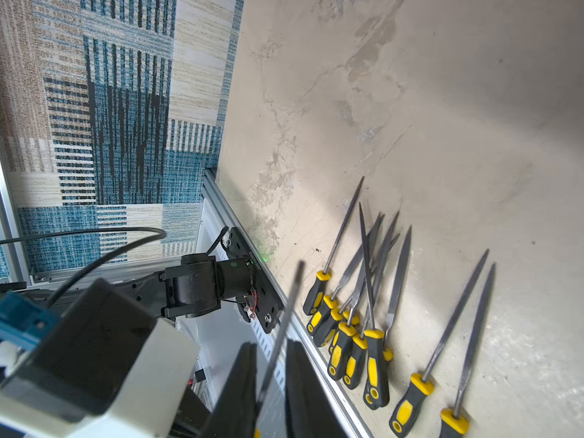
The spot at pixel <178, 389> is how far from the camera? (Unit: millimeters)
76 millimeters.
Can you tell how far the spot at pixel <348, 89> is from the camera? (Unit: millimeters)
270 millimeters.
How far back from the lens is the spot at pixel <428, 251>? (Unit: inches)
8.5 inches.
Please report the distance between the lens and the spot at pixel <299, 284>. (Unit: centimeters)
32.1 centimeters.
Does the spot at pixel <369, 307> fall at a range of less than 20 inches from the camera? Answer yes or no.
Yes.
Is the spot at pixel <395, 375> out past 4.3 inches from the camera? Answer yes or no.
Yes.
